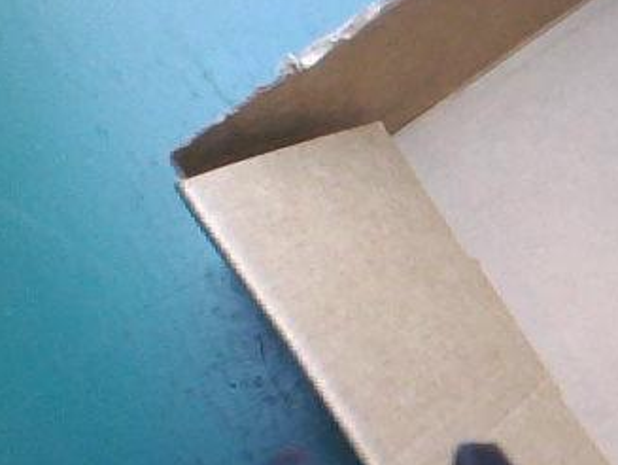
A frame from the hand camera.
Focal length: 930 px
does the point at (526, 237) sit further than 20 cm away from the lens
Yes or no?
yes
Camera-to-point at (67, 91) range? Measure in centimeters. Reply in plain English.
Maybe 40.3 cm.
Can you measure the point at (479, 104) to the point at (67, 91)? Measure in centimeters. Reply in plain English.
The distance is about 17.1 cm.
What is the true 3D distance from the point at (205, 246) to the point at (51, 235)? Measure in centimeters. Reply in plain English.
Close to 6.2 cm.
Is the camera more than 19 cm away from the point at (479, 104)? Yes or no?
yes
